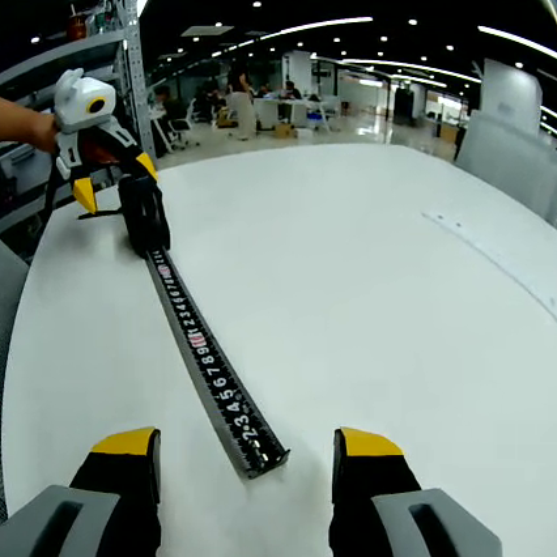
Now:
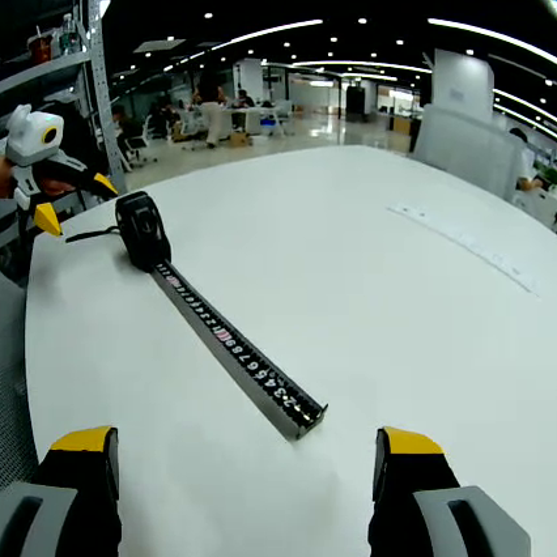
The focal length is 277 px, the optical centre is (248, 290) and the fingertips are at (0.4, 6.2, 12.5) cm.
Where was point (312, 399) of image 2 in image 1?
[275, 437]
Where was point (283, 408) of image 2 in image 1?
[238, 441]
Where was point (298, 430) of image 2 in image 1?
[250, 470]
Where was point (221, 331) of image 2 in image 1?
[197, 335]
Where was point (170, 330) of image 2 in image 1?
[150, 325]
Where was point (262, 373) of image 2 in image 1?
[227, 393]
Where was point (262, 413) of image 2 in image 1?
[218, 439]
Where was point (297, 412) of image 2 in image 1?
[255, 448]
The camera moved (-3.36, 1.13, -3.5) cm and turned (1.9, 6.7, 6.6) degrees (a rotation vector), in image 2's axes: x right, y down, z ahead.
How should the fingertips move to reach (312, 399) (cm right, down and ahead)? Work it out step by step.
Match in image 1: (275, 437)
Lens distortion: large, but it mostly cancels out here
Without the rotation = (275, 437) rotated by (-1.9, -6.7, -6.6) degrees = (260, 445)
Shift in x = 260 − 312 = -52 px
Pixels from centre = 260 − 248 = 12 px
Depth = (focal length × move right − pixels from centre × move ahead) / shift = (277 × (-3.36) − 12 × (-3.5)) / (-52) = (-930.72 − (-42)) / (-52) = -888.72 / (-52) = 17.1 cm
Right of the camera ≈ 4.2 cm
Down from the camera ≈ 7.2 cm
Offset = (right, down, depth) − fingertips = (4.2, 7.2, 17.1) − (0.4, 6.2, 12.5) = (3.8, 1.0, 4.6) cm
Between the fingers? no
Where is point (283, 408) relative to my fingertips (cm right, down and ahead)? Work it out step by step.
Match in image 1: (238, 441)
Lens distortion: large, but it mostly cancels out here
Without the rotation = (238, 441) rotated by (-1.9, -6.7, -6.6) degrees = (223, 456)
Shift in x = 223 − 283 = -60 px
Pixels from centre = 223 − 248 = -25 px
Depth = (focal length × move right − pixels from centre × move ahead) / shift = (277 × (-3.36) − (-25) × (-3.5)) / (-60) = (-930.72 − 87.5) / (-60) = -1018.22 / (-60) = 17.0 cm
Right of the camera ≈ 2.3 cm
Down from the camera ≈ 7.7 cm
Offset = (right, down, depth) − fingertips = (2.3, 7.7, 17.0) − (0.4, 6.2, 12.5) = (1.9, 1.5, 4.5) cm
Between the fingers? no
